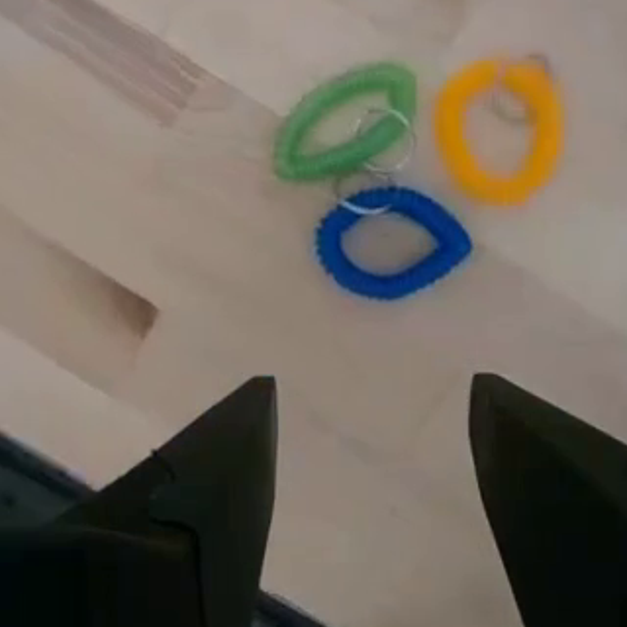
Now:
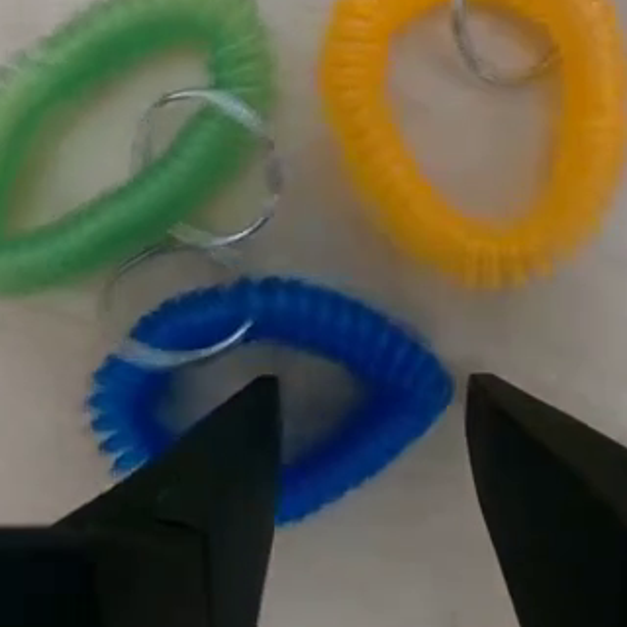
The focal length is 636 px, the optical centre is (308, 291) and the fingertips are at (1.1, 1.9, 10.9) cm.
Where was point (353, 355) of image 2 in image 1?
[432, 226]
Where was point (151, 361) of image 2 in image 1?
[354, 209]
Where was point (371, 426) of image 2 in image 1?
[435, 257]
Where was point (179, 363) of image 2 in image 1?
[363, 213]
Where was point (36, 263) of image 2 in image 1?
[305, 170]
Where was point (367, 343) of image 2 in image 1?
[439, 222]
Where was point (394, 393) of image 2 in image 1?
[448, 245]
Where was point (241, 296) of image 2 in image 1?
[390, 194]
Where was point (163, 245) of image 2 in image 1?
[361, 169]
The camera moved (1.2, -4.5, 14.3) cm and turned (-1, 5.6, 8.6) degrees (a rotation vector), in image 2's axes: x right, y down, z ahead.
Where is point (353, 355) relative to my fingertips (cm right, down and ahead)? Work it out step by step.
Same point in image 1: (432, 226)
Lens distortion: small
With the camera's turn undone = (432, 226) rotated by (1, -5.6, -8.6) degrees = (357, 203)
Shift in y = 203 - 355 = -152 px
Pixels from centre = 203 - 291 = -88 px
Depth = (focal length * move down - pixels from centre * move ahead) / shift = (636 * (-4.5) - (-88) * 14.3) / (-152) = (-2862 - (-1258.4)) / (-152) = -1603.6 / (-152) = 10.5 cm
Right of the camera = (x - centre x) * depth / focal length = (353 - 308) * 10.5 / 636 = 0.7 cm
Down from the camera = (y - centre y) * depth / focal length = (355 - 291) * 10.5 / 636 = 1.1 cm
Offset = (right, down, depth) - fingertips = (0.7, 1.1, 10.5) - (1.1, 1.9, 10.9) = (-0.4, -0.8, -0.4) cm
Between the fingers? yes
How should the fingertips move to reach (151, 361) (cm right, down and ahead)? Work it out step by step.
Same point in image 1: (354, 209)
Lens distortion: small
With the camera's turn undone = (354, 209) rotated by (1, -5.6, -8.6) degrees = (278, 197)
Shift in y = 197 - 361 = -164 px
Pixels from centre = 197 - 291 = -94 px
Depth = (focal length * move down - pixels from centre * move ahead) / shift = (636 * (-4.5) - (-94) * 14.3) / (-164) = (-2862 - (-1344.2)) / (-164) = -1517.8 / (-164) = 9.3 cm
Right of the camera = (x - centre x) * depth / focal length = (151 - 308) * 9.3 / 636 = -2.3 cm
Down from the camera = (y - centre y) * depth / focal length = (361 - 291) * 9.3 / 636 = 1.0 cm
Offset = (right, down, depth) - fingertips = (-2.3, 1.0, 9.3) - (1.1, 1.9, 10.9) = (-3.4, -0.9, -1.6) cm
Between the fingers? maybe
